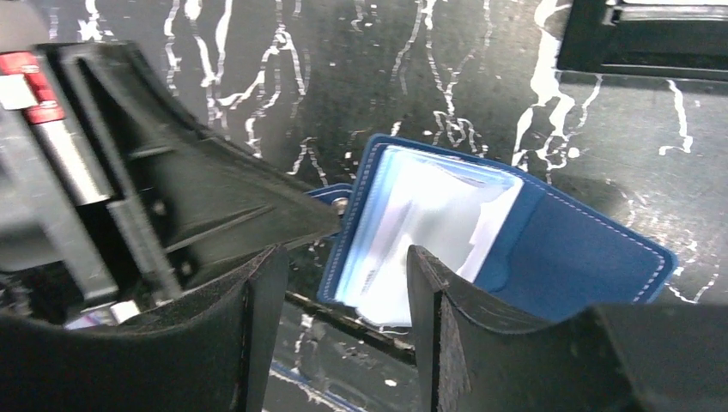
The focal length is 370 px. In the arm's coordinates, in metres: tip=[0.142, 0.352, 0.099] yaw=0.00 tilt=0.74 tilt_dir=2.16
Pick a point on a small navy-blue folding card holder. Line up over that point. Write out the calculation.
Small navy-blue folding card holder: at (567, 262)
Spot straight below the gripper: (377, 230)
Offset right in the picture ≈ 0.085 m
Offset up in the picture ≈ -0.020 m
Picture right, in the arm's axes = (cos(yaw), sin(yaw)) = (cos(0.00), sin(0.00)) = (1.000, 0.000)
Picture up, in the arm's axes = (-sin(yaw), cos(yaw)) = (0.000, 1.000)
Move = offset right · picture right + offset up · picture up = 0.085 · (1.000, 0.000) + (-0.020) · (0.000, 1.000) = (0.085, -0.020) m
Goal = tip + move = (0.142, 0.352) + (0.085, -0.020) = (0.227, 0.332) m
Length of the move = √(0.085² + (-0.020)²) = 0.087 m
Lined up before the move (within 0.02 m)? 0.087 ≥ 0.02, so no
